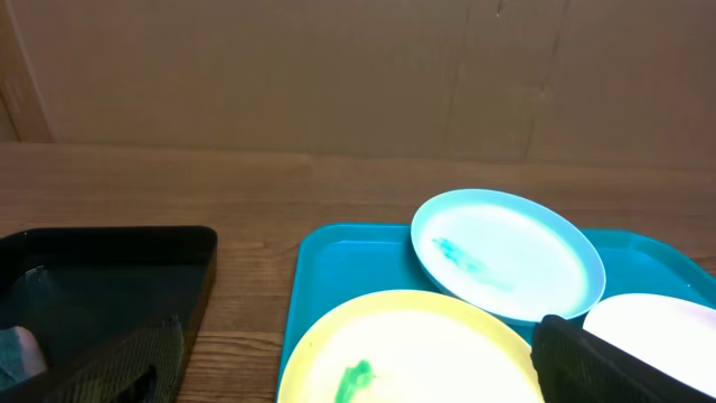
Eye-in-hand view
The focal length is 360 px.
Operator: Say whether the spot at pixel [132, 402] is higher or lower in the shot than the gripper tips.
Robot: lower
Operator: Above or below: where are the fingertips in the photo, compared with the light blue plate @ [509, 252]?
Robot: below
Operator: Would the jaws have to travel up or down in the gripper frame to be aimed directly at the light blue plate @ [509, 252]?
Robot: down
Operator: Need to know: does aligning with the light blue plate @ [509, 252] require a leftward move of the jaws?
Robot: no
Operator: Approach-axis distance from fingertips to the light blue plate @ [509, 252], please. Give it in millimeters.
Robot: 252 mm
